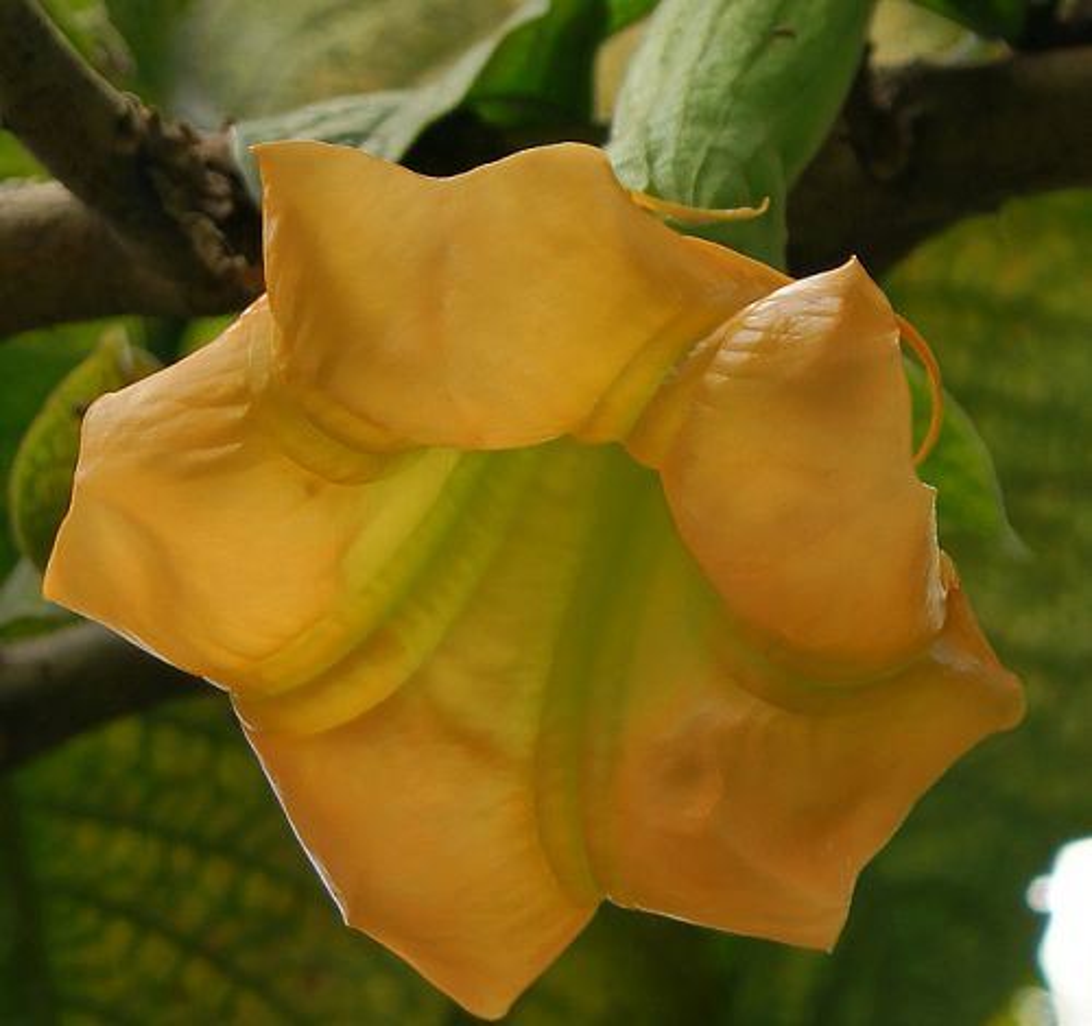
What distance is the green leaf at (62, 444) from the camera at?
61.8 cm
